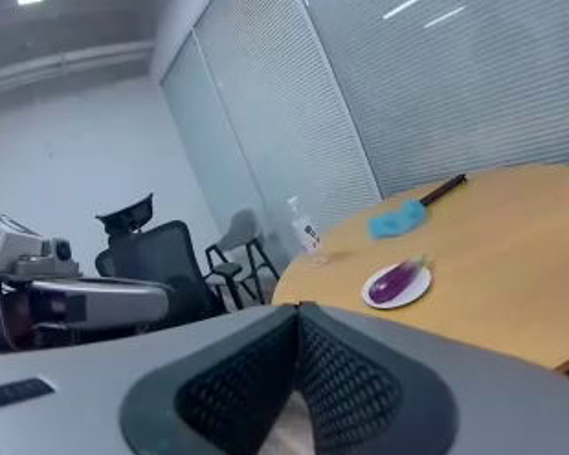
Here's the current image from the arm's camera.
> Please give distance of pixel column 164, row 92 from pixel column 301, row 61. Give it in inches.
83.9 inches
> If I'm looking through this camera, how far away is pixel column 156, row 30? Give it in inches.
91.1 inches
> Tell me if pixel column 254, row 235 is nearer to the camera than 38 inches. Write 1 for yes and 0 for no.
0
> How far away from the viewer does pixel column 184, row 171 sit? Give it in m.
2.990 metres
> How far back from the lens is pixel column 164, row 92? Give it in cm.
276.8 centimetres
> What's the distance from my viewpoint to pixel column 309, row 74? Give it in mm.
1339 millimetres
